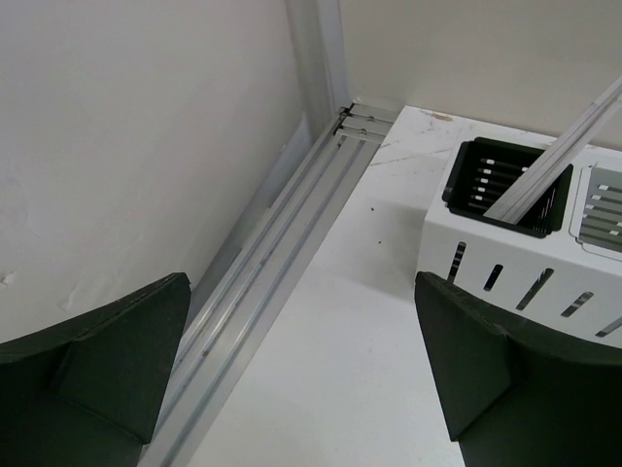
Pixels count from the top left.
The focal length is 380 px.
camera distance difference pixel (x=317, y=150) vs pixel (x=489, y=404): 0.476 m
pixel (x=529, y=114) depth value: 0.475 m
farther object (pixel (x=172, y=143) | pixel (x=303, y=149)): pixel (x=303, y=149)
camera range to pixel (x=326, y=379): 0.360 m
